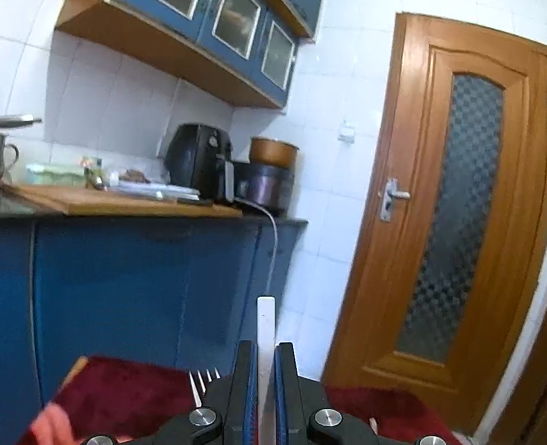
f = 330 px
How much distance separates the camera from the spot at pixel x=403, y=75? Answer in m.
~1.32 m

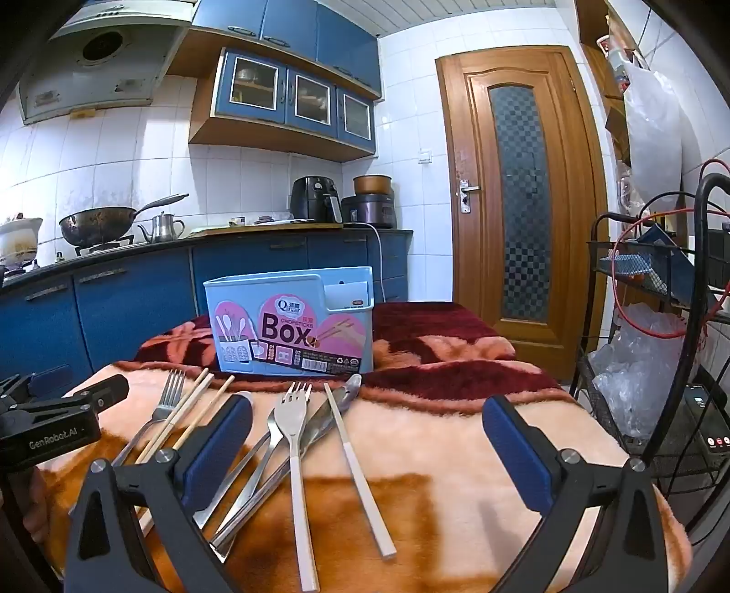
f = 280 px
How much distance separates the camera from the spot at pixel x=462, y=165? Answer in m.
~1.24 m

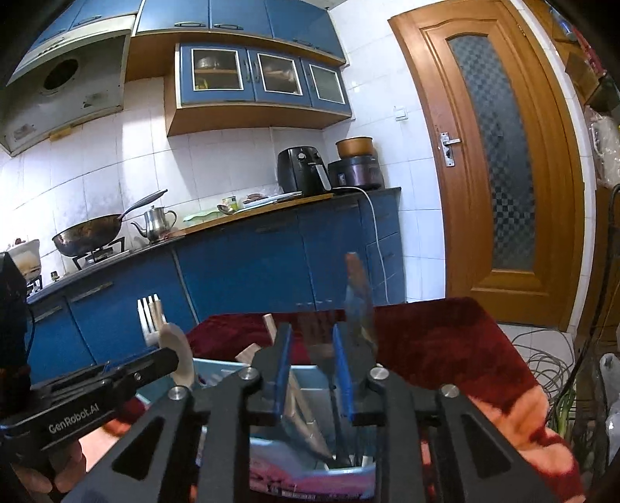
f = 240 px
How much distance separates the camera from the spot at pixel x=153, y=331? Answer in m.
~0.18 m

